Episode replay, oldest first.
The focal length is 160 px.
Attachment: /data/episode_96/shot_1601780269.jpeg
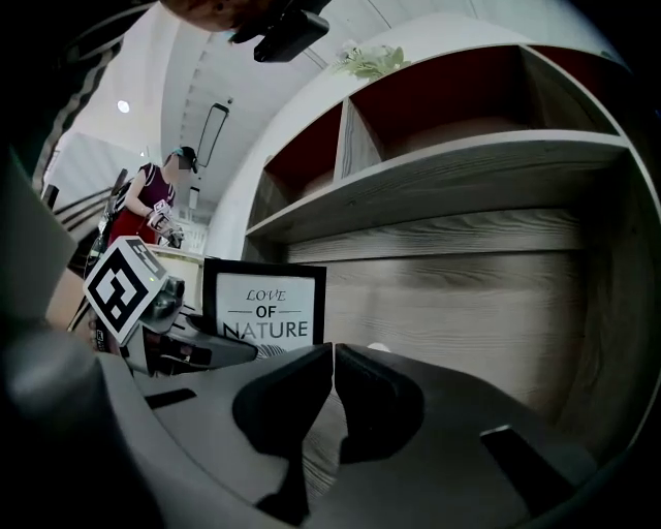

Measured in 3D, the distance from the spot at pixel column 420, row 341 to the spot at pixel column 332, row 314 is 17 centimetres.
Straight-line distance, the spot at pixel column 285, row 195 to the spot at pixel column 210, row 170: 313 centimetres.
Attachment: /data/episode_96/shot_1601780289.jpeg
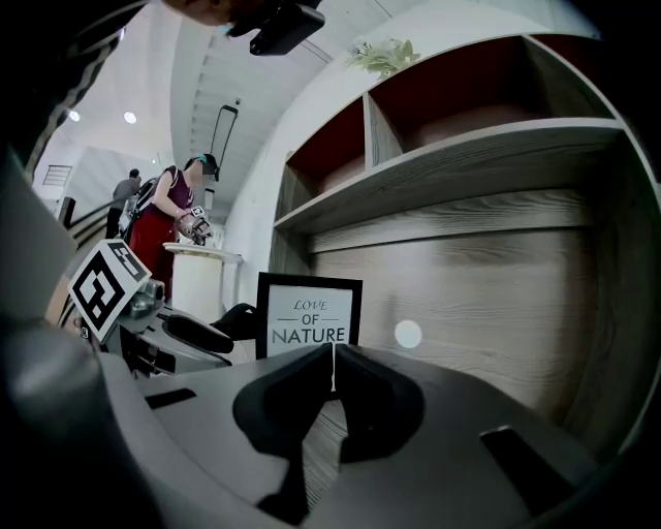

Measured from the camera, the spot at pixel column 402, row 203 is 24 centimetres away.
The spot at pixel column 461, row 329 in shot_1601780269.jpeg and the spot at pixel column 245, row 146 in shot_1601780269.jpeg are 293 centimetres apart.
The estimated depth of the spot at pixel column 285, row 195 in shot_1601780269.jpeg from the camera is 46 centimetres.
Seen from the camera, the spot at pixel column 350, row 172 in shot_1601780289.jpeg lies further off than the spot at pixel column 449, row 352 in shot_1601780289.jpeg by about 22 centimetres.
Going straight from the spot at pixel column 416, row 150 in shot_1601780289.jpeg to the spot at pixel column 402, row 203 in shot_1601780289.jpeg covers 11 centimetres.
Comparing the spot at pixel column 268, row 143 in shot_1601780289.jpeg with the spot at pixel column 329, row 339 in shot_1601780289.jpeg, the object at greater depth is the spot at pixel column 268, row 143 in shot_1601780289.jpeg.
